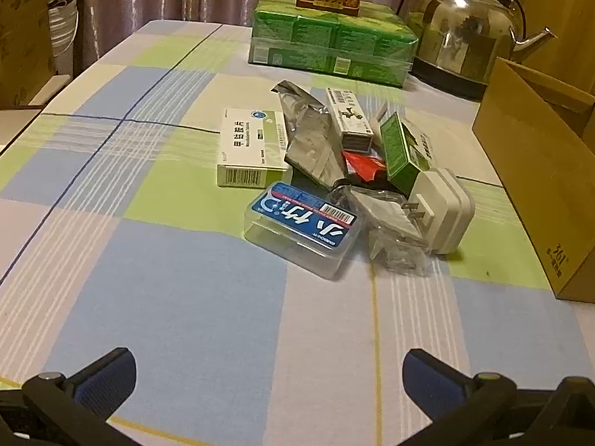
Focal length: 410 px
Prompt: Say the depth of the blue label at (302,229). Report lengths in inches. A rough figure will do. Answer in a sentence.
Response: Looking through the camera, the blue label at (302,229) is about 12in away.

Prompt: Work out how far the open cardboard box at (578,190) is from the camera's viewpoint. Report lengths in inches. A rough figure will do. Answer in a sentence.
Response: Relative to the camera, the open cardboard box at (578,190) sits at a depth of 12in.

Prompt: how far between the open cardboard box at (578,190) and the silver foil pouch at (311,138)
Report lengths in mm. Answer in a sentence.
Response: The distance of the open cardboard box at (578,190) from the silver foil pouch at (311,138) is about 269mm.

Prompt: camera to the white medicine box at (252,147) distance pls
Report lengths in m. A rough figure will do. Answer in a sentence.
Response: The distance between the lens and the white medicine box at (252,147) is 0.40m.

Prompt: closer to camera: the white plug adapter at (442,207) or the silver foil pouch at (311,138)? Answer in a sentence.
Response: Between the white plug adapter at (442,207) and the silver foil pouch at (311,138), the lens is nearest to the white plug adapter.

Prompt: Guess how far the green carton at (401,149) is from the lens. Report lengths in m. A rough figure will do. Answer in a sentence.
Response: The camera sees the green carton at (401,149) at a depth of 0.39m.

